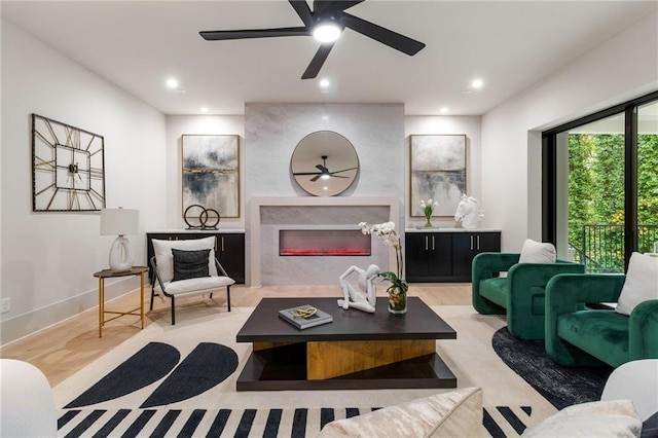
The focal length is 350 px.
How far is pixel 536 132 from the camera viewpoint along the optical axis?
15.0 ft

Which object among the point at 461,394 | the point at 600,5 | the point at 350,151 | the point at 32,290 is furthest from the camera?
the point at 350,151

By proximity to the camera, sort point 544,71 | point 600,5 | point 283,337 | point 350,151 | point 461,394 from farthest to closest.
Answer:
point 350,151 > point 544,71 > point 600,5 > point 283,337 > point 461,394

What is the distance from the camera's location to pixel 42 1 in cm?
269

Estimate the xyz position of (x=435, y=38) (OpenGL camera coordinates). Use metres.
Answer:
(0.99, 1.69, -3.26)

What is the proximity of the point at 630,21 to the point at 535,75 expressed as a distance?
46.6 inches

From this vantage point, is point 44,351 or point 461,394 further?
point 44,351

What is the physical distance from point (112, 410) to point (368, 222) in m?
4.08

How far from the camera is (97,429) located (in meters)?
1.81

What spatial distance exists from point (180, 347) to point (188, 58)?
2.87 m

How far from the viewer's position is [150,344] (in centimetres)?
298

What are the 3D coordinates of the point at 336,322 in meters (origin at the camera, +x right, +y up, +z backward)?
(0.05, -0.71, -2.41)

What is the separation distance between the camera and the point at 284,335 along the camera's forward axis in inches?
85.7

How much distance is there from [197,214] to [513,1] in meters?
5.05

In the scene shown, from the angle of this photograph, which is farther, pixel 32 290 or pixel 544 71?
pixel 544 71

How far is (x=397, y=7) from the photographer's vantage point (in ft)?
9.11

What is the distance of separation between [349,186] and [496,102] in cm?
250

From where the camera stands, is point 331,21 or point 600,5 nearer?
point 331,21

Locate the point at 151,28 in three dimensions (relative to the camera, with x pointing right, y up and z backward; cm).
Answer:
(-155, 167, -305)

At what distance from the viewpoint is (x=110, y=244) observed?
4312 millimetres

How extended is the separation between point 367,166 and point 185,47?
2.94 meters

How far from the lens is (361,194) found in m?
5.40

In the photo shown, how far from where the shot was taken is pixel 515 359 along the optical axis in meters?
2.68
